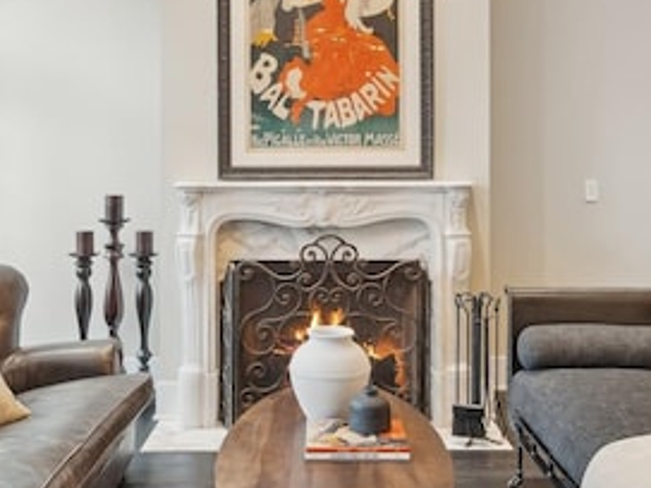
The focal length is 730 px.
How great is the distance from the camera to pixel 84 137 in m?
4.22

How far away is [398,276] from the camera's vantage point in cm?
391

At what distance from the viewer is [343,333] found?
2512mm

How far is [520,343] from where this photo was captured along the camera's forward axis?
3182 mm

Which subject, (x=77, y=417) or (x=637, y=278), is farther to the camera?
(x=637, y=278)

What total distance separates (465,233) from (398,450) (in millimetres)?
1743

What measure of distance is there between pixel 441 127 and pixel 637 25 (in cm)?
139

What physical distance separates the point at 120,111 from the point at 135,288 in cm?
104

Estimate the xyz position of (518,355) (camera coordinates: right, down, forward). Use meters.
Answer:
(0.84, 0.47, 3.21)

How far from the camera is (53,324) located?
4394mm

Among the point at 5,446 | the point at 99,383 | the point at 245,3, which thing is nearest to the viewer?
the point at 5,446

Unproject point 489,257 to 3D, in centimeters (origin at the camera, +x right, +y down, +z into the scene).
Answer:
(91, 6, 404)

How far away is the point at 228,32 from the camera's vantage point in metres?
3.74

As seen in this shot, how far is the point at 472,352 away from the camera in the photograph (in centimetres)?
371

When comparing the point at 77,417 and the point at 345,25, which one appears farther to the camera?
the point at 345,25

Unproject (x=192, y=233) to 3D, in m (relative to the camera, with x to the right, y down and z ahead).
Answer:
(-0.69, -0.07, 3.79)

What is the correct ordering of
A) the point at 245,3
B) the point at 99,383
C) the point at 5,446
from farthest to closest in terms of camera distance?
the point at 245,3, the point at 99,383, the point at 5,446

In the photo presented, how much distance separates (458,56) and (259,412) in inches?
84.6

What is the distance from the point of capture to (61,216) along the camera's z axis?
4.28 meters

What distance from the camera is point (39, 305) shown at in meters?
4.37

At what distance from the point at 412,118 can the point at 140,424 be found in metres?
2.03

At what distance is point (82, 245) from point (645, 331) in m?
2.77
